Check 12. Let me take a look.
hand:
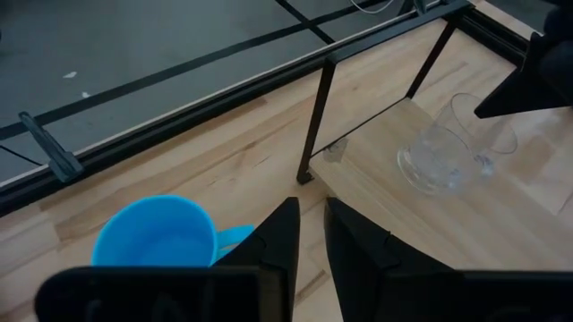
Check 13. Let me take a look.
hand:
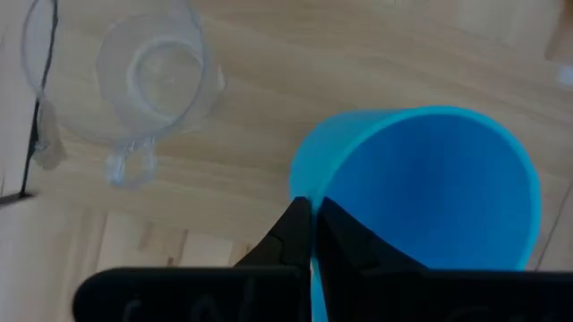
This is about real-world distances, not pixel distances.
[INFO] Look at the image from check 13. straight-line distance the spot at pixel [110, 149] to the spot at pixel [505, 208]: 24 cm
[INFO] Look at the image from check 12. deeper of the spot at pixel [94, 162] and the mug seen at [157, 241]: the spot at pixel [94, 162]
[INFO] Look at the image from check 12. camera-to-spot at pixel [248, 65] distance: 178 cm
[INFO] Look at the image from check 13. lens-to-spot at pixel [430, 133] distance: 14 cm
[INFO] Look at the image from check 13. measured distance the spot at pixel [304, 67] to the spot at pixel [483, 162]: 13 cm
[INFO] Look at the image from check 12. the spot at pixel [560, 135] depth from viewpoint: 48 cm
